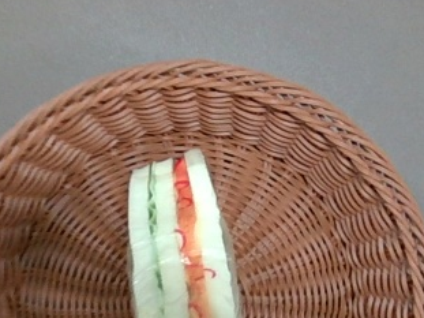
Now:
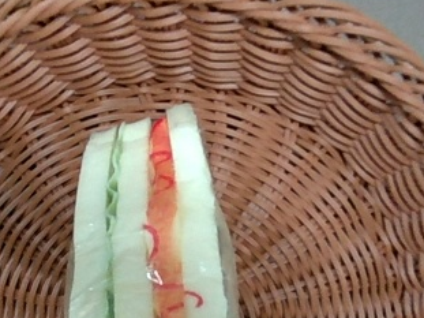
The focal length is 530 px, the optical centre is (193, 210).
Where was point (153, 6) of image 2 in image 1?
[175, 89]
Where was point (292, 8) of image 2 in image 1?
[265, 88]
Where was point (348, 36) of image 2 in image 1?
[301, 104]
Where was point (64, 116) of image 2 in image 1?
[111, 157]
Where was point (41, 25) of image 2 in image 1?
[103, 103]
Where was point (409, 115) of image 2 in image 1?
[342, 153]
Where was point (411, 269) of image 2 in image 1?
[354, 255]
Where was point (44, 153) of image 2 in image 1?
[98, 183]
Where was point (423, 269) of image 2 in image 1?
[361, 254]
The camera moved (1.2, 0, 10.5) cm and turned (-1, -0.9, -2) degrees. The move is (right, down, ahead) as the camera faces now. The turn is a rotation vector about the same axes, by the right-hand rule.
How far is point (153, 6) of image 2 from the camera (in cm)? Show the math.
Match in image 1: (175, 89)
Lens distortion: small
Corrected for the turn = (175, 89) rotated by (1, 0.9, 2) degrees = (188, 79)
Parallax in y = 79 - 6 = 73 px
Pixels from centre = 79 - 210 = -131 px
Depth = (focal length * move down - pixels from centre * move ahead) / parallax = (530 * 0 - (-131) * 10.5) / 73 = (0 - (-1375.5)) / 73 = 1375.5 / 73 = 18.8 cm
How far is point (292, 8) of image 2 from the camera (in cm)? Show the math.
Match in image 1: (265, 88)
Lens distortion: small
Corrected for the turn = (265, 88) rotated by (1, 0.9, 2) degrees = (278, 81)
Parallax in y = 81 - 8 = 73 px
Pixels from centre = 81 - 210 = -129 px
Depth = (focal length * move down - pixels from centre * move ahead) / parallax = (530 * 0 - (-129) * 10.5) / 73 = (0 - (-1354.5)) / 73 = 1354.5 / 73 = 18.6 cm
